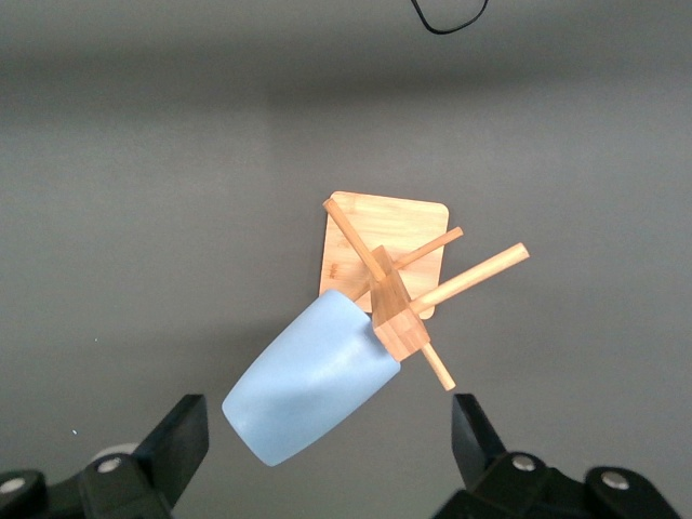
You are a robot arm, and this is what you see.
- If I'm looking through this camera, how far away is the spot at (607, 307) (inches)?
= 22.8
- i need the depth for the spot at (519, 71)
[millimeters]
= 545
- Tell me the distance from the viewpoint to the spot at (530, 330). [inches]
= 23.1
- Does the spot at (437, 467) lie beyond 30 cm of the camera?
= yes
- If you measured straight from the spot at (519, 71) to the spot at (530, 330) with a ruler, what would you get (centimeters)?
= 35.0
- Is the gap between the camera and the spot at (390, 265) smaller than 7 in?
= no
